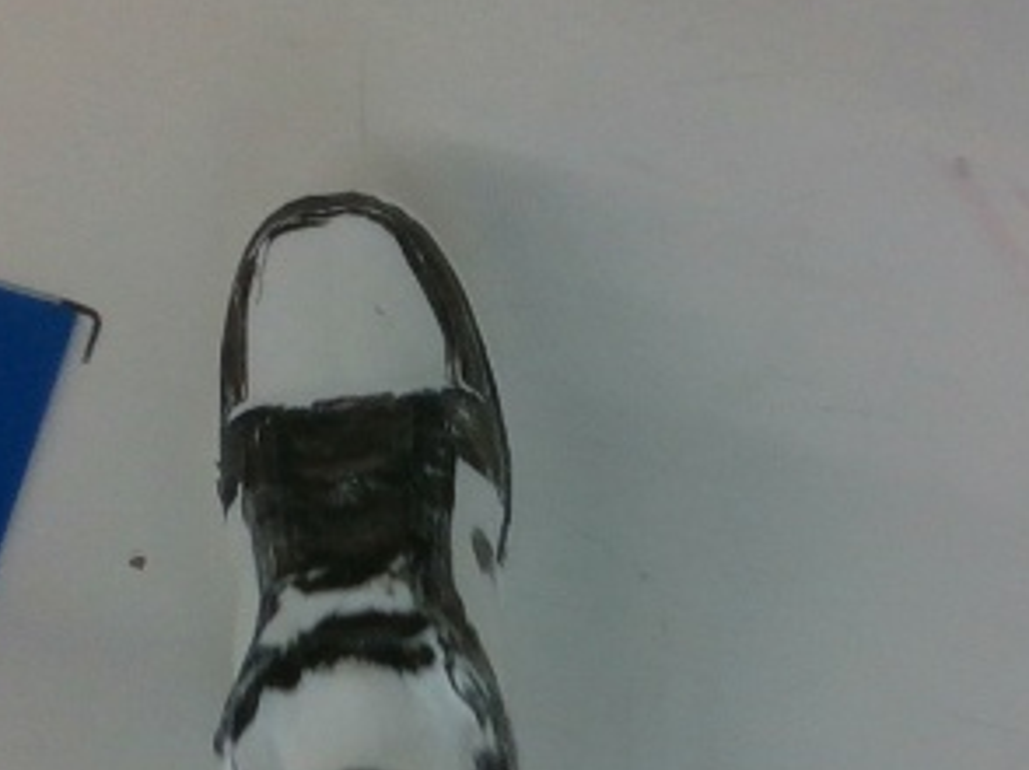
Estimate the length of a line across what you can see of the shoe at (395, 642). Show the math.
Physical size ≈ 4.0 cm
Endpoints: (238, 650), (490, 638)
Apparent size = √((490 - 238)² + (650 - 638)²) = 252 px
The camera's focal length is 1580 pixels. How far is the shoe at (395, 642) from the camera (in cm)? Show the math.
Distance from the camera = focal length · physical size / apparent size = 1580 · 4.0 / 252 = 25.1 cm
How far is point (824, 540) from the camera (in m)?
0.32
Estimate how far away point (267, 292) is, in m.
0.28
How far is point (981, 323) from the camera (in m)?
0.33
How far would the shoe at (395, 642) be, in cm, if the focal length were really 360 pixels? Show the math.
Distance from the camera = focal length · physical size / apparent size = 360 · 4.0 / 252 = 5.7 cm
